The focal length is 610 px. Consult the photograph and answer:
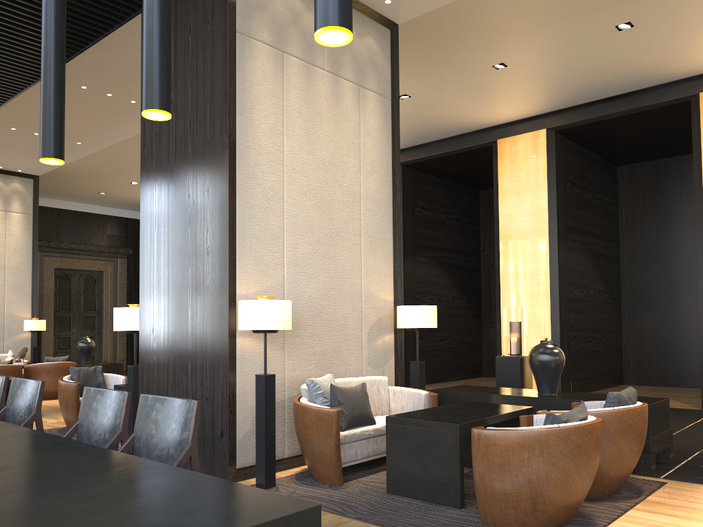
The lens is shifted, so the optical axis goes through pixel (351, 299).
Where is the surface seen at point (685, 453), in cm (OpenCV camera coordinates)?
(289, 133, 526)

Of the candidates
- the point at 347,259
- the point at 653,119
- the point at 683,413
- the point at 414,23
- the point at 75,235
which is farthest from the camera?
the point at 75,235

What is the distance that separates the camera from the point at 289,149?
16.4 ft

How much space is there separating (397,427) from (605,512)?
1349mm

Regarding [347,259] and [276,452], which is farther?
[347,259]

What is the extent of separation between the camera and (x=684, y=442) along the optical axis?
576 centimetres

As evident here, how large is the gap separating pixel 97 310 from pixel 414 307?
1282 centimetres

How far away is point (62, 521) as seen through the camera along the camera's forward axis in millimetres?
1349

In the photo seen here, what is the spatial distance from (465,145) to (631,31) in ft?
12.5

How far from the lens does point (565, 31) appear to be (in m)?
6.77

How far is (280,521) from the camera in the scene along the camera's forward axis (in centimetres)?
137

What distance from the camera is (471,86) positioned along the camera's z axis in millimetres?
8282

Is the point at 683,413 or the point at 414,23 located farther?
the point at 683,413

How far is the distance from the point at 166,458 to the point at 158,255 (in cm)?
280

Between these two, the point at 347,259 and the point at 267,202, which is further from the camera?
the point at 347,259

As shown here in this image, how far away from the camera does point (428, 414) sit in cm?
420

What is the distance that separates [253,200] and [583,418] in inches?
111

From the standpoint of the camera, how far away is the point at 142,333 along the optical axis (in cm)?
523

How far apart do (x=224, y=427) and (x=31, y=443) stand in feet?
7.25

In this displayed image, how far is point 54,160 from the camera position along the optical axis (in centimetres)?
162

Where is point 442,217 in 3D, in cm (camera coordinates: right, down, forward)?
(184, -166, 1232)

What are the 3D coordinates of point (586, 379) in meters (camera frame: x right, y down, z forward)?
(3.87, 1.31, 10.00)

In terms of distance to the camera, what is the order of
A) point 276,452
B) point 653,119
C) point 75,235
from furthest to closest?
point 75,235, point 653,119, point 276,452
